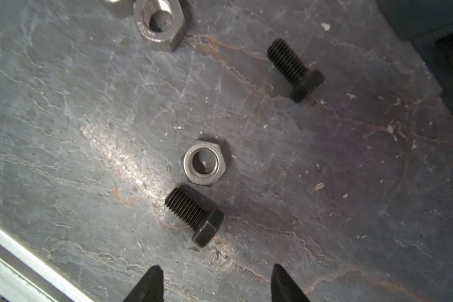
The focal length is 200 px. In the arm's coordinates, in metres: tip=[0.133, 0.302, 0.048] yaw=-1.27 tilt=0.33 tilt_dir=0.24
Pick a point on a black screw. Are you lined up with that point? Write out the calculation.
Black screw: at (304, 81)
Going straight down, the gripper lands at: (214, 239)
Error right in the image ≈ 0.047 m
Error up in the image ≈ 0.090 m
Image right, in the arm's axes = (cos(yaw), sin(yaw)) = (cos(-1.27), sin(-1.27)) = (0.296, -0.955)
Image up, in the arm's axes = (-sin(yaw), cos(yaw)) = (0.955, 0.296)
Move = error right × image right + error up × image up = 0.047 × (0.296, -0.955) + 0.090 × (0.955, 0.296) = (0.100, -0.018) m
Goal = tip + move = (0.133, 0.302) + (0.100, -0.018) = (0.233, 0.284) m
Distance to move = √(0.100² + (-0.018)²) = 0.102 m
Lined up (within 0.02 m)? 0.102 ≥ 0.02, so no
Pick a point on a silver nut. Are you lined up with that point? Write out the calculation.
Silver nut: at (164, 40)
Going straight down, the gripper lands at: (214, 239)
Error right in the image ≈ -0.025 m
Error up in the image ≈ 0.109 m
Image right, in the arm's axes = (cos(yaw), sin(yaw)) = (cos(-1.27), sin(-1.27)) = (0.296, -0.955)
Image up, in the arm's axes = (-sin(yaw), cos(yaw)) = (0.955, 0.296)
Move = error right × image right + error up × image up = -0.025 × (0.296, -0.955) + 0.109 × (0.955, 0.296) = (0.097, 0.056) m
Goal = tip + move = (0.133, 0.302) + (0.097, 0.056) = (0.230, 0.358) m
Distance to move = √(0.097² + 0.056²) = 0.112 m
Lined up (within 0.02 m)? 0.112 ≥ 0.02, so no
